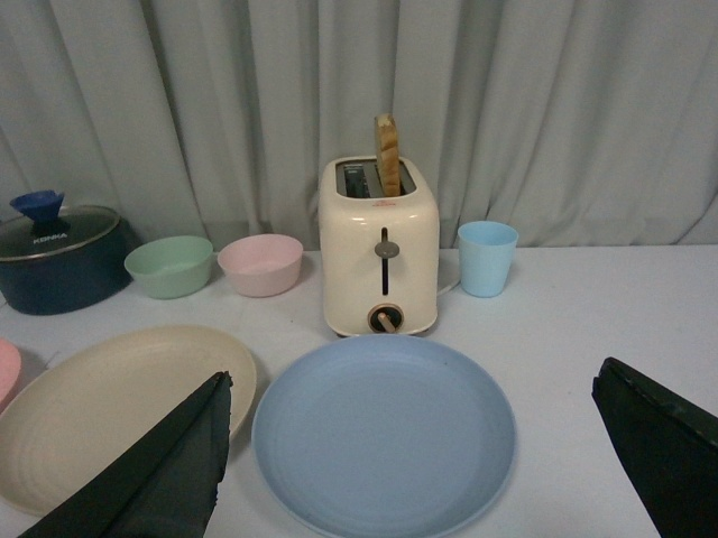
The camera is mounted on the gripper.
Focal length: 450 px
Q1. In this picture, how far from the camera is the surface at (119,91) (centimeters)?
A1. 57.0 centimeters

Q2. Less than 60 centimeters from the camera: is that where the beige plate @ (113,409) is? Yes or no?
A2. yes

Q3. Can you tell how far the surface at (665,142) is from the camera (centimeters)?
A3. 61.2 centimeters

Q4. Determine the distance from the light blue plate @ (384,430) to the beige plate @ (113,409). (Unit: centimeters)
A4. 26.4 centimeters

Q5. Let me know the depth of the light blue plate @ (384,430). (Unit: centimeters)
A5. 40.6 centimeters

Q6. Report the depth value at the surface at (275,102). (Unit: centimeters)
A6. 57.4 centimeters

